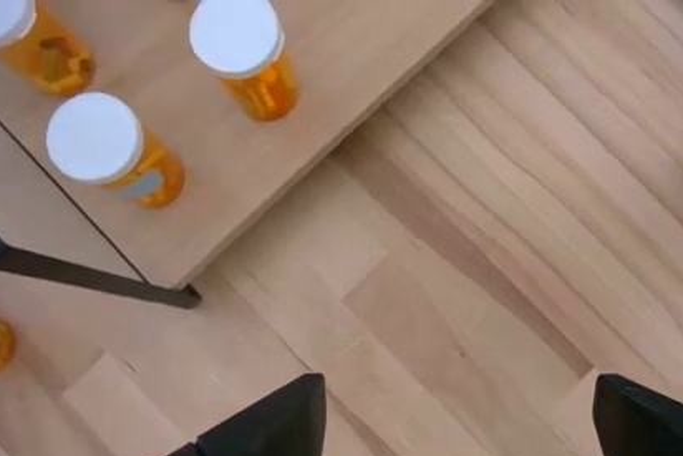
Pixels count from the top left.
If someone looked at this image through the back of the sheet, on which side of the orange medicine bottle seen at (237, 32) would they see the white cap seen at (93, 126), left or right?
right
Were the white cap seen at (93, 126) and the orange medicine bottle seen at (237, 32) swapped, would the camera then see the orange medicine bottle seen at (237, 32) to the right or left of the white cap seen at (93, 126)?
left
